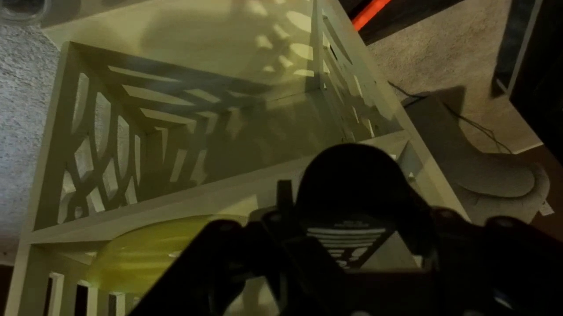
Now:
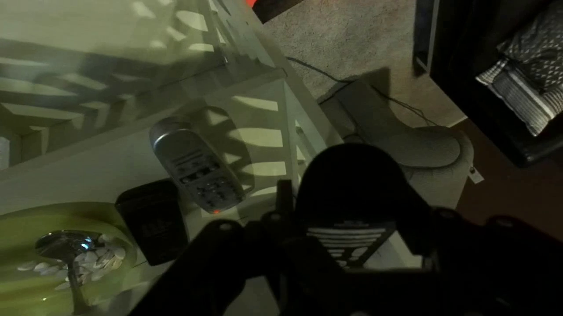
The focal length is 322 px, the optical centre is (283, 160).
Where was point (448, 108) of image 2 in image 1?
[522, 131]
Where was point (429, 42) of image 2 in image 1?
[514, 65]
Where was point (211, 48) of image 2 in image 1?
[312, 74]
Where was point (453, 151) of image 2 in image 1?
[526, 183]
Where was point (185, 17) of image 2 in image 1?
[297, 49]
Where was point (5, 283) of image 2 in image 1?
[156, 264]
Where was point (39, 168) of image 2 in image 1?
[216, 192]
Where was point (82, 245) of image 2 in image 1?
hidden
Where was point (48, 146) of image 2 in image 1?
[168, 146]
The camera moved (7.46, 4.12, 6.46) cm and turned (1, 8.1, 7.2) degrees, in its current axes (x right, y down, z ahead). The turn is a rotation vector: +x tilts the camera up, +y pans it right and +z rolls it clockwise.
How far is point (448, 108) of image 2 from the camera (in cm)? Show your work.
Match in image 1: (522, 131)
Lens distortion: small
Without the rotation = (522, 131) rotated by (-1, -8.1, -7.2) degrees = (453, 114)
Parallax in y = 114 − 108 = 6 px, too small to triangulate
Depth ≈ 221.5 cm
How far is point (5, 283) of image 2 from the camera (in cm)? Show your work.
Match in image 1: (156, 264)
Lens distortion: small
Without the rotation = (156, 264) rotated by (-1, -8.1, -7.2) degrees = (115, 297)
Parallax in x = 115 − 5 = 110 px
Pixels from centre = 115 − 283 = -168 px
Depth = (focal length × move right − pixels from centre × move ahead) ÷ parallax = (322 × 7.46 − (-168) × 6.46) ÷ 110 = (2402.12 − (-1085.28)) ÷ 110 = 3487.4 ÷ 110 = 31.7 cm
